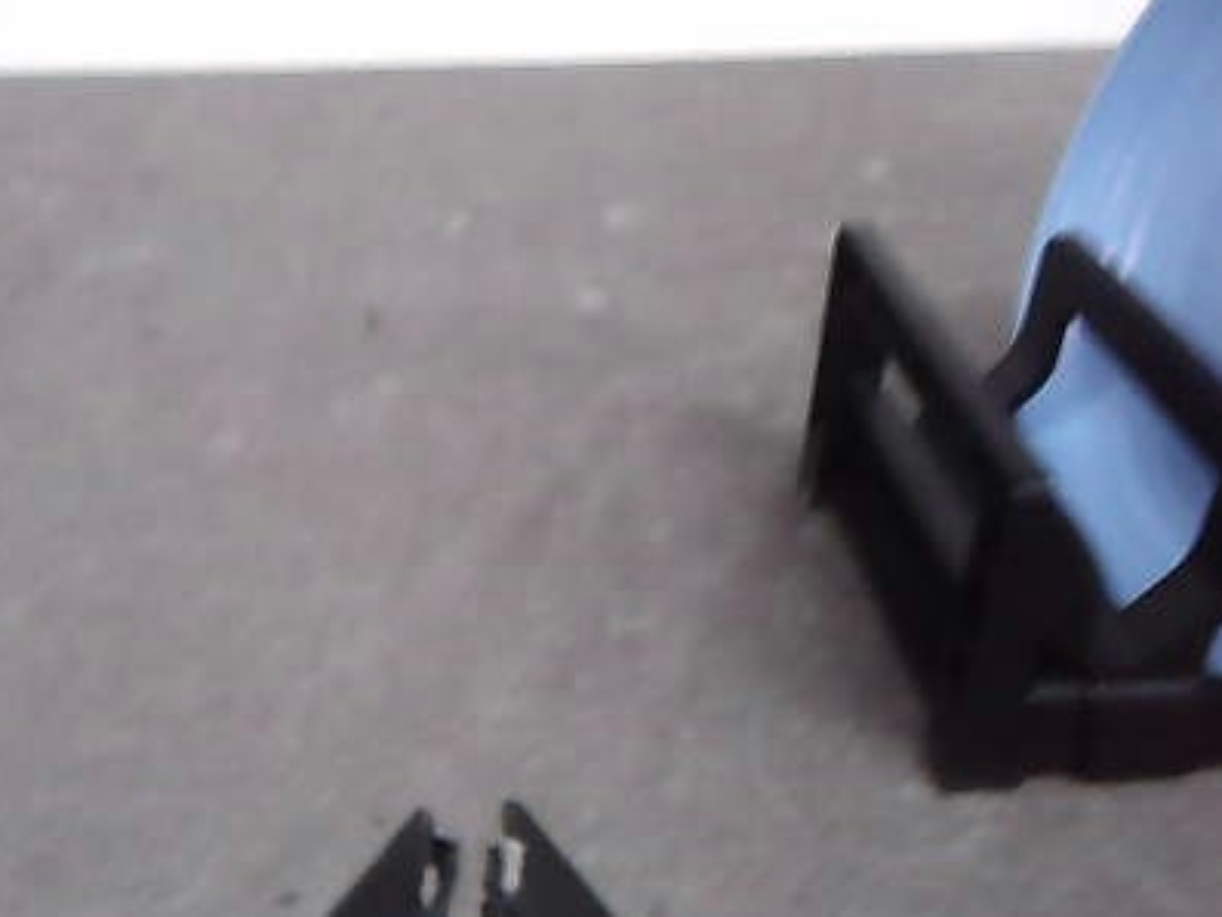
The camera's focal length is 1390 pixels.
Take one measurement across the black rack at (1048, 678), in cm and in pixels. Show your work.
Real span ≈ 12.3 cm
Opposite edges: (1087, 251), (1120, 776)
Apparent span = √((1120 − 1087)² + (776 − 251)²) = 526 px
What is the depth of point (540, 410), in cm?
42.8
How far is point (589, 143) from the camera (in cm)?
61.0
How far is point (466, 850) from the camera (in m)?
0.113
